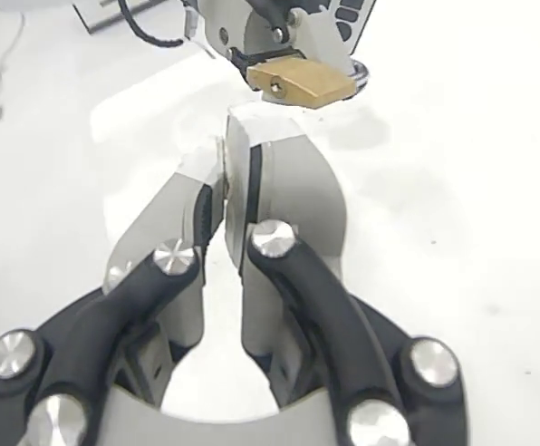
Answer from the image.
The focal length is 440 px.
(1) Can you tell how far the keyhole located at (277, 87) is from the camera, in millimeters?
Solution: 226
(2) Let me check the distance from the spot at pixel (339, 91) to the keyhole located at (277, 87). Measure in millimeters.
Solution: 32
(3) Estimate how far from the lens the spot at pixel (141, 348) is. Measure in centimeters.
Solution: 8.5
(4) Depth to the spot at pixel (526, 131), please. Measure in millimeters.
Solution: 399
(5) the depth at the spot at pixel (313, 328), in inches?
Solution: 3.3
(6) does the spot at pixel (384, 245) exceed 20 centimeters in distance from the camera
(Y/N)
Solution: Y
